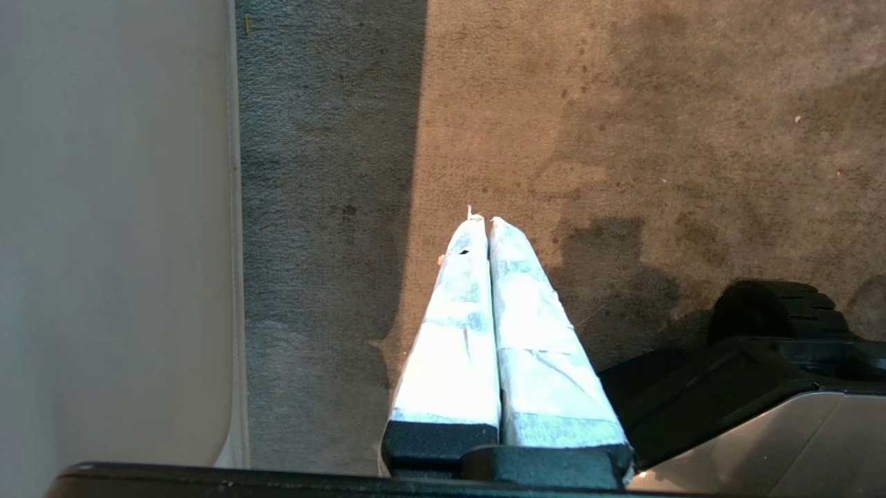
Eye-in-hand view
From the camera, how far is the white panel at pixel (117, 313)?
The distance between the lens and the white panel at pixel (117, 313) is 215 millimeters.

